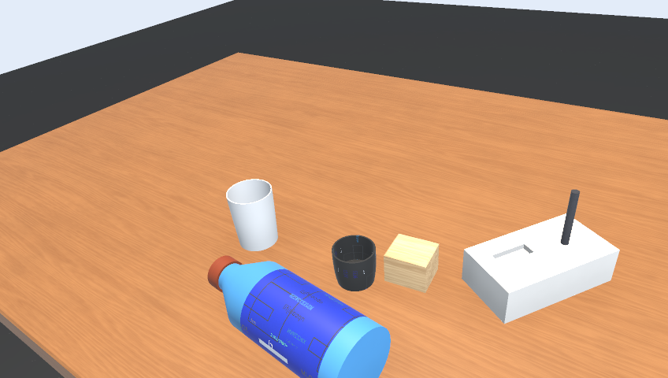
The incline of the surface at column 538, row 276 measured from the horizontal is 1 deg.
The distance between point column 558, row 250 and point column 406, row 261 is 13 centimeters.
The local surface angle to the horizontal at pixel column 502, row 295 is 90 deg.
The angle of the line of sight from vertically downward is 58 deg.
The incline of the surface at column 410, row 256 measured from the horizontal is 1 deg.
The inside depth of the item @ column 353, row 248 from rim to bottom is 3 centimeters.
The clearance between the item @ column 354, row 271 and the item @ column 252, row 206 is 8 centimeters.
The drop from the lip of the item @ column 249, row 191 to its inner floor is 5 centimeters.
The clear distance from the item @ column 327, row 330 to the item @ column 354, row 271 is 4 centimeters.
